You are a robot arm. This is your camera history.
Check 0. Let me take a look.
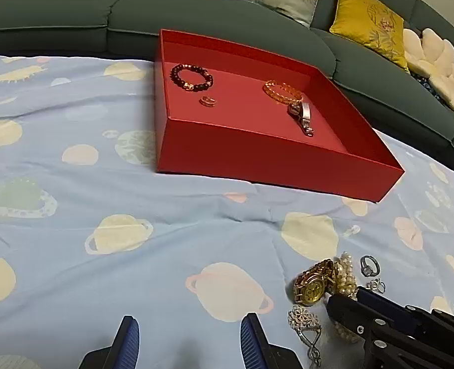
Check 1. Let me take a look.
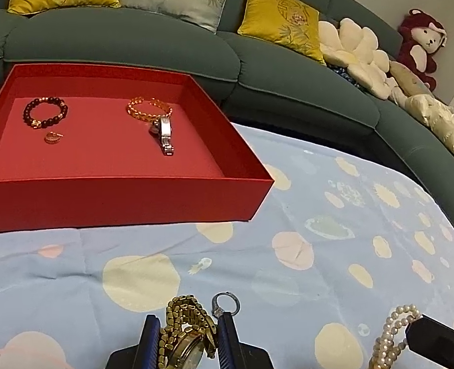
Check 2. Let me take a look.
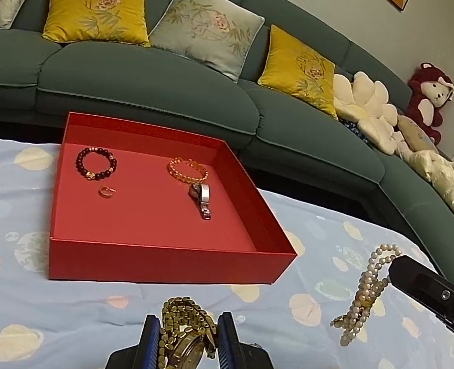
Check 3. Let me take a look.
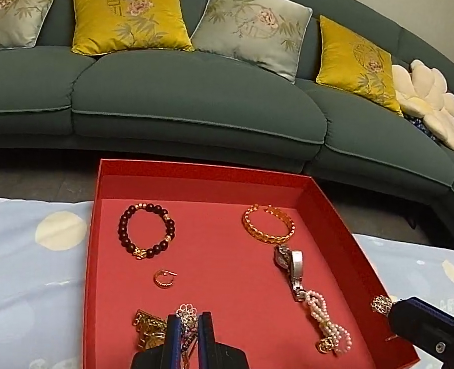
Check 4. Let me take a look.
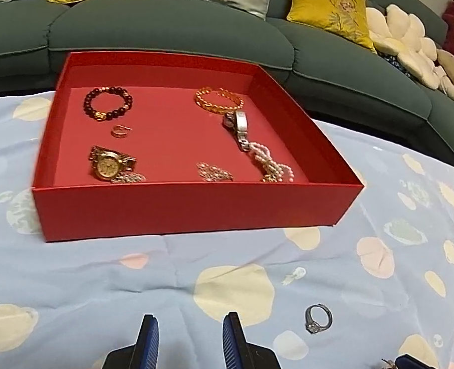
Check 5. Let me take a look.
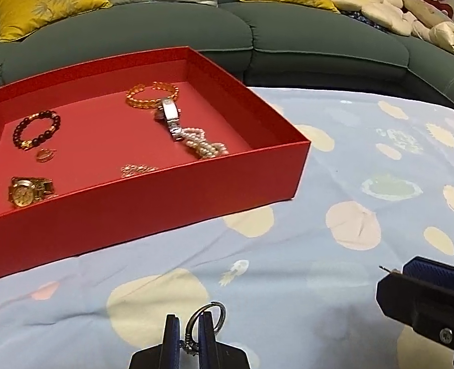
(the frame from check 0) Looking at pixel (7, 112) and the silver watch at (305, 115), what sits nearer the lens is pixel (7, 112).
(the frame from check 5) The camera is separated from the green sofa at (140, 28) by 75.8 cm.
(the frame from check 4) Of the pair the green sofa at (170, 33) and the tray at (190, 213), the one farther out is the green sofa.
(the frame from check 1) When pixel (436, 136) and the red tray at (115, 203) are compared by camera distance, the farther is pixel (436, 136).
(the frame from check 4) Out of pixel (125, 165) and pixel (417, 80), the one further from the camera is pixel (417, 80).
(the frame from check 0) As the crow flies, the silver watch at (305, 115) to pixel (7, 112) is 33.0 cm.
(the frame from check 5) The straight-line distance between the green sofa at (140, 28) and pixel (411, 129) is 71.0 cm.
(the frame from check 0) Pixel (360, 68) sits 96.0 cm from the camera.
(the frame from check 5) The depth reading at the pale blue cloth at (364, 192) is 24.2 cm.
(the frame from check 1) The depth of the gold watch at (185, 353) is 10.4 cm.
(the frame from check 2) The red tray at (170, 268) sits 25.6 cm from the camera.
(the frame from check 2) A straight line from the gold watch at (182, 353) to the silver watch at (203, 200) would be 29.0 cm long.
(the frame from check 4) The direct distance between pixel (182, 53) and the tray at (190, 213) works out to 70.2 cm.
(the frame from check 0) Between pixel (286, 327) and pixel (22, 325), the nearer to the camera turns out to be pixel (22, 325).
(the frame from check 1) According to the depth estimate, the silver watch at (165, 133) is 33.5 cm from the camera.
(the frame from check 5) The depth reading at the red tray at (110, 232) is 17.1 cm.
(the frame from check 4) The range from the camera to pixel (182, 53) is 78.3 cm.
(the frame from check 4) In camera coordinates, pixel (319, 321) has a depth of 19.0 cm.
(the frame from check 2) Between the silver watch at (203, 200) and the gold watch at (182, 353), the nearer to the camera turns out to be the gold watch.
